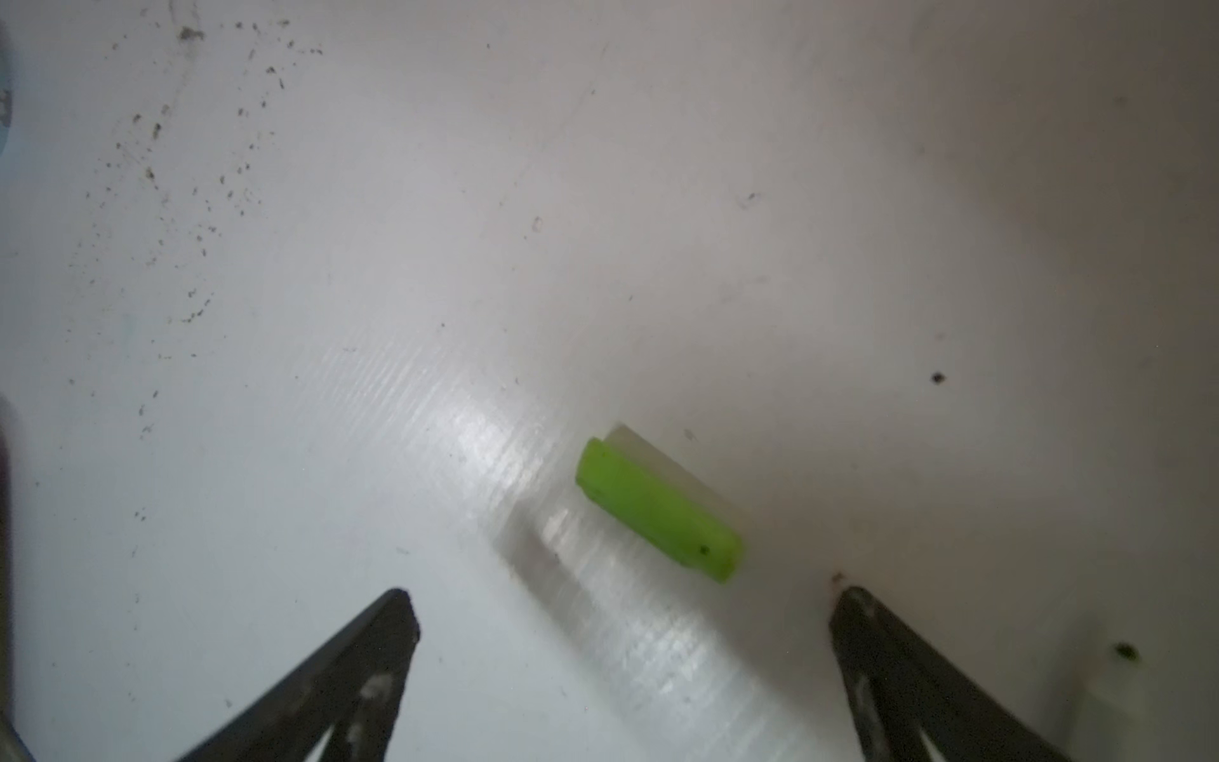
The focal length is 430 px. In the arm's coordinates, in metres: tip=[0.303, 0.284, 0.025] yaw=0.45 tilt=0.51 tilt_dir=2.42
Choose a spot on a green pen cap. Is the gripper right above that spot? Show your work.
Green pen cap: pixel (659, 511)
Where the gripper would land: (633, 578)
Gap right in the image: about 0.007 m
Gap up in the image: about 0.020 m
Image right, in the arm's axes = (cos(yaw), sin(yaw)) = (cos(0.45), sin(0.45)) = (0.900, 0.435)
Image up, in the arm's axes = (-sin(yaw), cos(yaw)) = (-0.435, 0.900)
Move = gap right * image right + gap up * image up = 0.007 * (0.900, 0.435) + 0.020 * (-0.435, 0.900) = (-0.002, 0.021) m
New position = tip + move = (0.303, 0.284) + (-0.002, 0.021) = (0.301, 0.305) m
Distance to move = sqrt((-0.002)^2 + 0.021^2) = 0.021 m
Lined up (within 0.02 m)? 0.021 >= 0.02, so no
